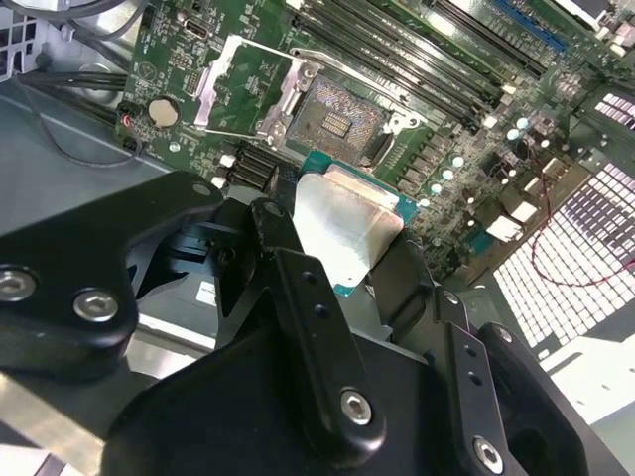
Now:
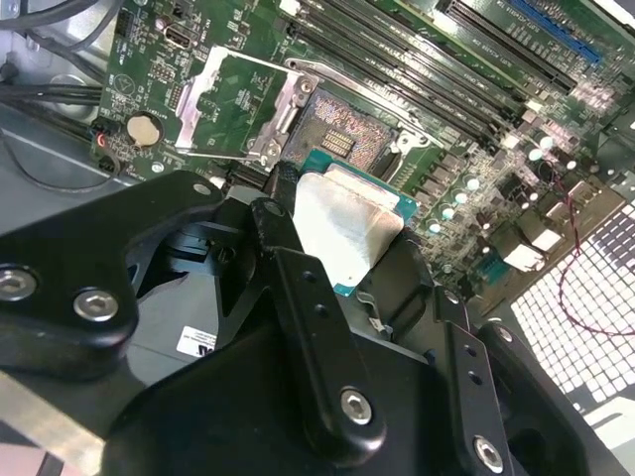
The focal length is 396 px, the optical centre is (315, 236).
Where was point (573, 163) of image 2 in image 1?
[547, 141]
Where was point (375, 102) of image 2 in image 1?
[370, 86]
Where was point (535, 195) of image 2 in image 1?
[513, 172]
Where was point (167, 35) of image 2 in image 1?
[186, 26]
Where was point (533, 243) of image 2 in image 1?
[512, 215]
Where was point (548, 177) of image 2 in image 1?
[524, 154]
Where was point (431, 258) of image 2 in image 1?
[421, 232]
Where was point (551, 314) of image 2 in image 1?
[527, 277]
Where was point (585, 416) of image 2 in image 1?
[551, 357]
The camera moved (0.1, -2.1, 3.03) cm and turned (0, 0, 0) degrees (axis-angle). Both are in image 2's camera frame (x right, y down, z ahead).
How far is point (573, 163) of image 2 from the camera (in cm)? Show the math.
Match in image 1: (547, 141)
Lens distortion: small
Without the rotation = (547, 141) rotated by (0, 0, 0) degrees = (547, 141)
Disparity in x = 547 - 573 = -26 px
Pixels from centre = 547 - 315 = 232 px
Depth = (focal length · move right - pixels from centre · move ahead) / disparity = (396 · 0.1 - 232 · 3.03) / (-26) = (39.6 - 702.96) / (-26) = -663.36 / (-26) = 25.5 cm
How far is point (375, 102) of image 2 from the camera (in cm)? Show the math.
Match in image 1: (370, 86)
Lens distortion: small
Without the rotation = (370, 86) rotated by (0, 0, 0) degrees = (370, 86)
Disparity in y = 86 - 102 = -16 px
Pixels from centre = 86 - 236 = -150 px
Depth = (focal length · move down - pixels from centre · move ahead) / disparity = (396 · (-2.1) - (-150) · 3.03) / (-16) = (-831.6 - (-454.5)) / (-16) = -377.1 / (-16) = 23.6 cm
